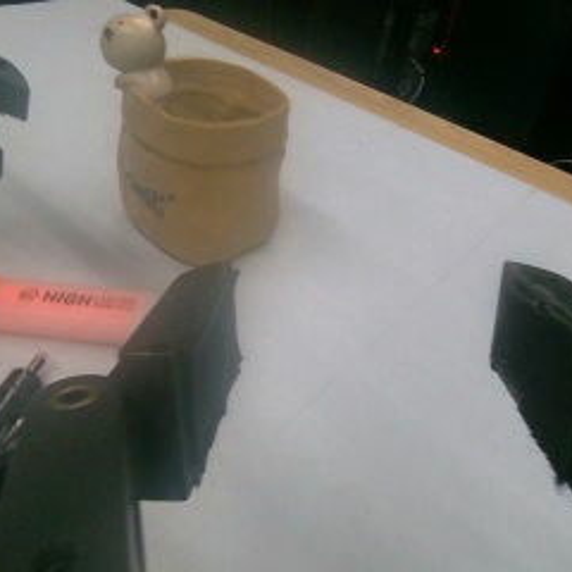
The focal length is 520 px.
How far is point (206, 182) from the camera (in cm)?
22.5
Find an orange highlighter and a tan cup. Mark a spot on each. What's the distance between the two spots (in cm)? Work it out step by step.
Orange highlighter: at (1, 301), depth ≈ 20.4 cm
Tan cup: at (206, 168), depth ≈ 22.0 cm
Offset across the image ≈ 9.6 cm
Depth offset = 22.0 − 20.4 = 1.6 cm
Distance = √(offset across the image² + depth offset²) = √(9.6² + 1.6²) = 9.7 cm
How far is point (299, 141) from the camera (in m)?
0.380
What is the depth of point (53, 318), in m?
0.203
